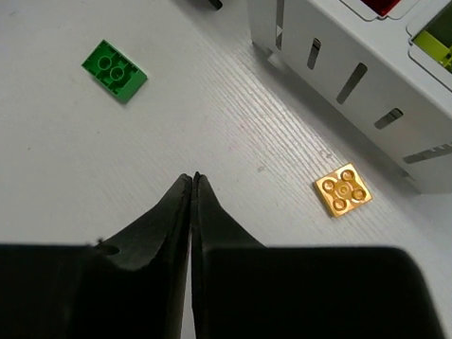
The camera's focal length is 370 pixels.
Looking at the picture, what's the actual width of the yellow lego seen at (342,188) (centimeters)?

3.4 centimetres.

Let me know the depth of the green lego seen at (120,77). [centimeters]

33.8 centimetres.

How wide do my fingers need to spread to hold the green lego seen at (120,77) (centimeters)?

3.1 centimetres.

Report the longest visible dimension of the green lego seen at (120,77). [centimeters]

5.2 centimetres.

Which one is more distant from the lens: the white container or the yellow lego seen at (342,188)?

The yellow lego.

